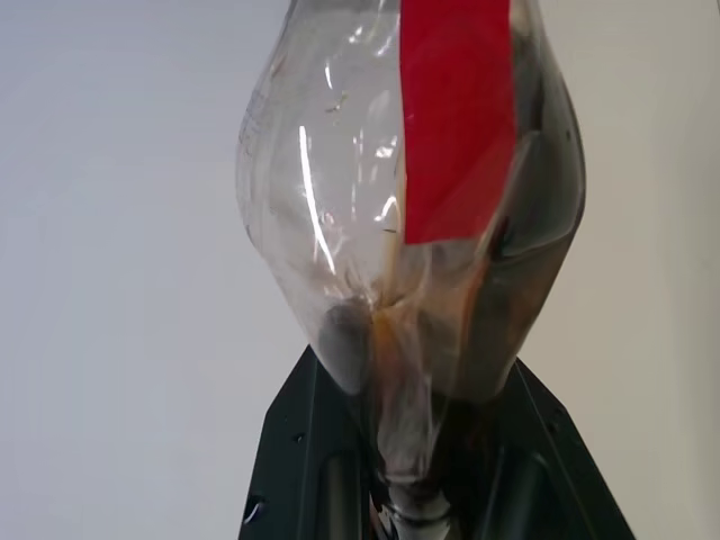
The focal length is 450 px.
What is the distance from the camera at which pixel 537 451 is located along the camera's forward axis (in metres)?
0.063

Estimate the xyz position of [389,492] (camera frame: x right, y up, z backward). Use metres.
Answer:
(0.004, -0.034, -0.067)

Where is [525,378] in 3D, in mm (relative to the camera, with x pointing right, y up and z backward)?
(29, -19, -78)

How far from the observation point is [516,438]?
0.065 metres

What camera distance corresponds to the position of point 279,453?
0.202ft

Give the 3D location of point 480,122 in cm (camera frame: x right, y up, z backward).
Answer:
(2.0, 2.6, -7.5)

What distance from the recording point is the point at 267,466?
60 millimetres

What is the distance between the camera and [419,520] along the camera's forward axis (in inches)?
2.66

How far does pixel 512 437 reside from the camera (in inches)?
2.54

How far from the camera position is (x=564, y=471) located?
0.062 m

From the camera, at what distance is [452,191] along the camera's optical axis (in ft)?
0.246

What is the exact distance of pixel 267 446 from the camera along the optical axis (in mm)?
63

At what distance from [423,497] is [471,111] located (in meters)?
0.063
